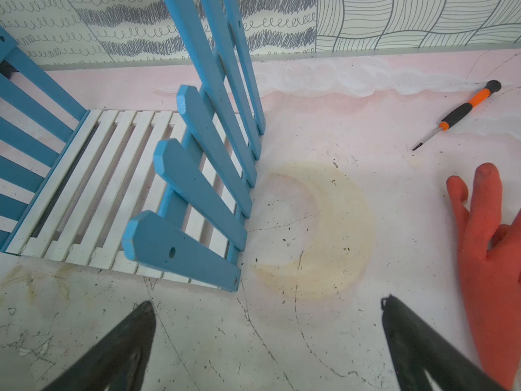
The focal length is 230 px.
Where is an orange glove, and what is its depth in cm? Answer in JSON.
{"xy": [505, 274], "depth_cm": 19.0}
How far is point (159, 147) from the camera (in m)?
0.12
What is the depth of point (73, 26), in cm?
42.4
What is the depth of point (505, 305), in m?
0.18
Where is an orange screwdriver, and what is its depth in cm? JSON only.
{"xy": [492, 87], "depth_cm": 29.1}
